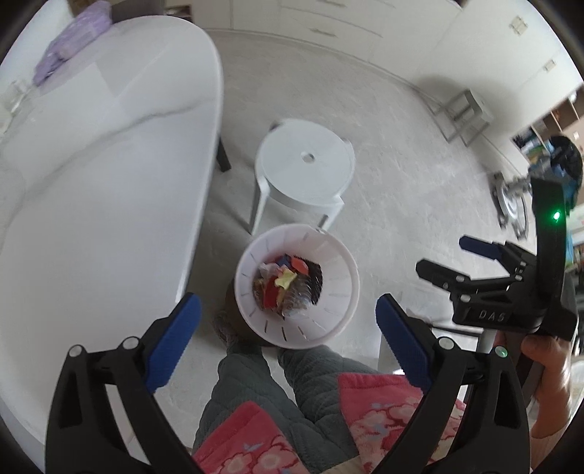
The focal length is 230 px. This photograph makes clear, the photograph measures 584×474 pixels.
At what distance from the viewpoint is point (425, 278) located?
16.0 cm

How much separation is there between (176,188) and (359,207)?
98.2cm

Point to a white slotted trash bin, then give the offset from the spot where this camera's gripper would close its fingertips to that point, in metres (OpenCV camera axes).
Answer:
(338, 292), offset (0.122, 0.094, 0.388)

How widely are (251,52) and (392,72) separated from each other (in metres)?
1.14

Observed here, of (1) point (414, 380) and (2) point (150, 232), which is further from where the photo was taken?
(2) point (150, 232)

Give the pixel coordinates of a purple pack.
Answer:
(73, 40)

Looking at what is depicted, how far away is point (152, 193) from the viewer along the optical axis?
0.688 feet

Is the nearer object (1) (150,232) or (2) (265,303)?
(1) (150,232)

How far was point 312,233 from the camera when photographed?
1.562 feet

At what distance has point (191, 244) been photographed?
20.7 cm

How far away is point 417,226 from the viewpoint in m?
1.10

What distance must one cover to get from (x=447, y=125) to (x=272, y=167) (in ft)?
5.78

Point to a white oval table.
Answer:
(91, 164)

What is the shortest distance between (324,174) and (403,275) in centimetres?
75.1

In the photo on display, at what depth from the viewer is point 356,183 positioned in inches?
43.07

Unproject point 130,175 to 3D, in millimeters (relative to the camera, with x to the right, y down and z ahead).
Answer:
(-183, -74, 210)

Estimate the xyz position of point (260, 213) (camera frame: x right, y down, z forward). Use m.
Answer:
(-0.091, -0.084, 0.748)

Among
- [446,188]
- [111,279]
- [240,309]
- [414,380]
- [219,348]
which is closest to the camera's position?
[414,380]

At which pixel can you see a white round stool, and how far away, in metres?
(305,168), 0.593 metres

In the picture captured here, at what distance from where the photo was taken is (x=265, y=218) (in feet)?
3.27

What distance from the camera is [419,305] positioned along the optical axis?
101.4cm
